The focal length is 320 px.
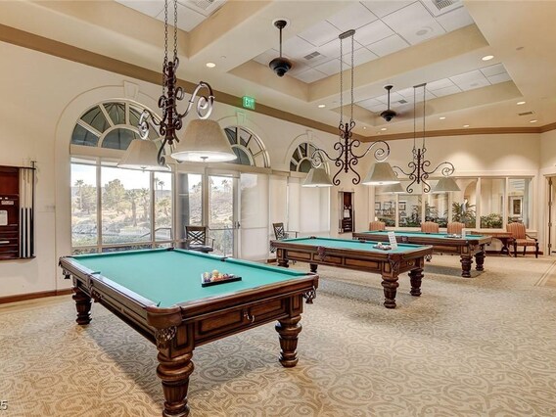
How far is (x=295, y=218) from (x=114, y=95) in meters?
5.55

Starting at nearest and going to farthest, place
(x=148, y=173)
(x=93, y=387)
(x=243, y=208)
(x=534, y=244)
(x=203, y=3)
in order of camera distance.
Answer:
(x=93, y=387)
(x=203, y=3)
(x=148, y=173)
(x=243, y=208)
(x=534, y=244)

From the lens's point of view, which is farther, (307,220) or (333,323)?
(307,220)

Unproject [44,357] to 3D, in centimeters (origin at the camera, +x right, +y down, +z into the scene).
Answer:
(-224, 143, 302)

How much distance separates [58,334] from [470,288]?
20.8 ft

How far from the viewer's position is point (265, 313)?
8.72ft

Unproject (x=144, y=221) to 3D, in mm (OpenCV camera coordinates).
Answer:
(-2632, 259, 6258)

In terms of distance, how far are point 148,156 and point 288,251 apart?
3183 mm

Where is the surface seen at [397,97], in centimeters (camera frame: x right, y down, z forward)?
(312, -291, 859)

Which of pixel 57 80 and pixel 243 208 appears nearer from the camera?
pixel 57 80

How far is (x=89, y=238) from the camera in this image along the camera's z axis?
553 centimetres

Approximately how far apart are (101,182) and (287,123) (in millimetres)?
5020

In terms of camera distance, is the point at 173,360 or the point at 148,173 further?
the point at 148,173

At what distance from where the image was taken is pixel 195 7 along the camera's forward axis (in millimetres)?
4812

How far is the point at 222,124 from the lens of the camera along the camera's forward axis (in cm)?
727

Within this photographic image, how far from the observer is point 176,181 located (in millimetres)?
6612

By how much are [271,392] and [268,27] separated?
459 cm

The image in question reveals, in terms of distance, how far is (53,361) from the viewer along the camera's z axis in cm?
295

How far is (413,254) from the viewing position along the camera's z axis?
4.90 metres

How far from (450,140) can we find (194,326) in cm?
1090

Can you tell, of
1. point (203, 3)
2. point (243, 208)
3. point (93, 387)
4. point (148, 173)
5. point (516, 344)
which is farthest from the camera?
point (243, 208)

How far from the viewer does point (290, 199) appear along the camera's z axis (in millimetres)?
9209

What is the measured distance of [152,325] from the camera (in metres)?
1.98
